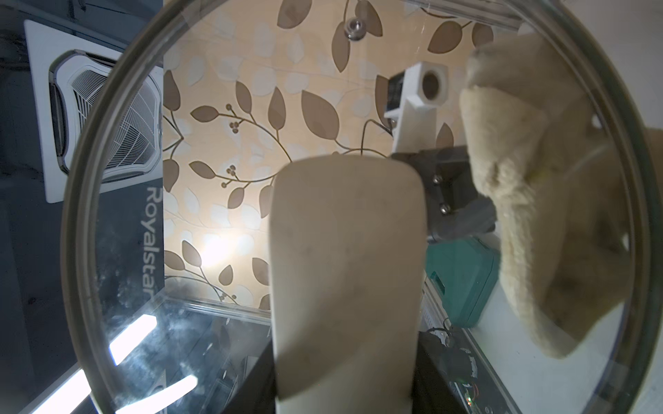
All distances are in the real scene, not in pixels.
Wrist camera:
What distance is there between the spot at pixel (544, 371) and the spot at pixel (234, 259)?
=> Just about 81.0cm.
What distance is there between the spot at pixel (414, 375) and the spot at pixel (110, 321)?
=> Just about 18.2cm.
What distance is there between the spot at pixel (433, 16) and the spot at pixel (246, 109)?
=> Just about 55.8cm.
